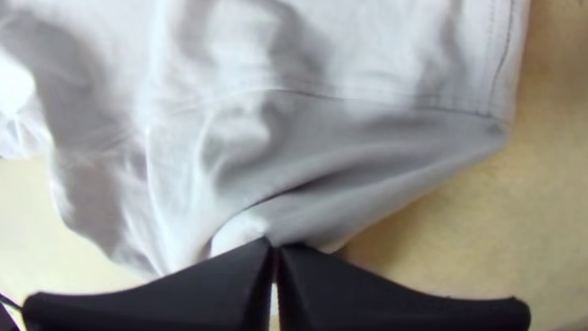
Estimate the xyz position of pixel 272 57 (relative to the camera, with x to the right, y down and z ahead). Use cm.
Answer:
(-0.8, -3.9, 12.6)

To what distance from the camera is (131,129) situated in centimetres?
15.8

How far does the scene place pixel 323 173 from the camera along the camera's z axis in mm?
123

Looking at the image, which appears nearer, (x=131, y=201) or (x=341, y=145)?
(x=341, y=145)

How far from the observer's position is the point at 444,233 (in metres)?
0.14

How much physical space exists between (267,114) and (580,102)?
0.12 meters

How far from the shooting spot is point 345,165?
0.12 m

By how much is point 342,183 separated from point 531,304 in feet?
0.42

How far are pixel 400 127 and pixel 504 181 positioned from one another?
5.3cm

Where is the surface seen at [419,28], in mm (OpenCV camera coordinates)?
(43, -45, 110)

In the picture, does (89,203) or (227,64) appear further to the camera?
(89,203)

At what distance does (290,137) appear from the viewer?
13.0cm

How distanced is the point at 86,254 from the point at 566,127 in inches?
11.58

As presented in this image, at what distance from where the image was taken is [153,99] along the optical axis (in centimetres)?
14.8

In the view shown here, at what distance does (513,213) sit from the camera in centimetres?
13.3

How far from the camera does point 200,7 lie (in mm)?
124

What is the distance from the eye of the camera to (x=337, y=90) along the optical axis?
127 millimetres

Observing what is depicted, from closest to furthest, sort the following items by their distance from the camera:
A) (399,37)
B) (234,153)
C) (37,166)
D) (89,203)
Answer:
(399,37) → (234,153) → (89,203) → (37,166)

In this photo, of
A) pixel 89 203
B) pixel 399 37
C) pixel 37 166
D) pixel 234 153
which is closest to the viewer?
pixel 399 37

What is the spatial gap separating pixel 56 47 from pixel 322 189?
14.4 centimetres

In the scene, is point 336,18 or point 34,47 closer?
point 336,18

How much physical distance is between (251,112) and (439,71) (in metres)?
0.07

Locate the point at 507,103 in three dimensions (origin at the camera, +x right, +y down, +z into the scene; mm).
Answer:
(78, -22, 113)
